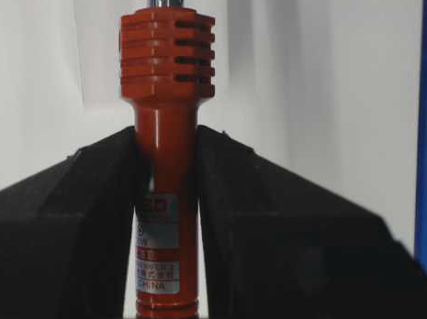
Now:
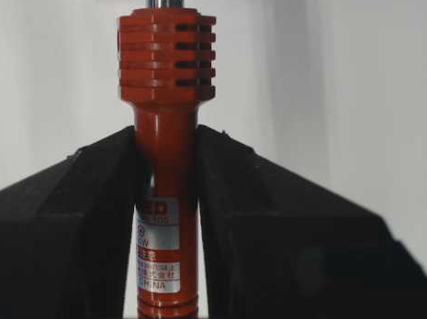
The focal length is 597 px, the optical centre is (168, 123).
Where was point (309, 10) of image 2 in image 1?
[291, 120]
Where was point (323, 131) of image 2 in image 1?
hidden
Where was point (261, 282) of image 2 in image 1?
on the gripper
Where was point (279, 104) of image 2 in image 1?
hidden
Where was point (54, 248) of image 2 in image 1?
on the gripper
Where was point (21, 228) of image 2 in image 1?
on the gripper
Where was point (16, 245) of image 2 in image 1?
on the gripper
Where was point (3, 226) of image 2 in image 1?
on the gripper
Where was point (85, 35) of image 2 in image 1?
[78, 141]
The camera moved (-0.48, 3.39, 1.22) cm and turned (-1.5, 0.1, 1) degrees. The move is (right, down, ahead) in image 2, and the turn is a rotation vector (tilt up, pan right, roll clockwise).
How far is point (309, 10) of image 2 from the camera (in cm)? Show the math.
Same point in image 1: (291, 120)
Lens distortion: small
Corrected for the turn = (291, 120) rotated by (1.5, -0.1, -1) degrees = (290, 102)
Parallax in y = 102 - 10 = 92 px
Pixels from centre = 102 - 123 = -21 px
Depth = (focal length * move down - pixels from centre * move ahead) / parallax = (597 * 3.39 - (-21) * 1.22) / 92 = (2023.83 - (-25.62)) / 92 = 2049.45 / 92 = 22.3 cm
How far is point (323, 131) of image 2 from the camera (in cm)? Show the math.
Same point in image 1: hidden, so can't triangulate
Depth: about 23.8 cm
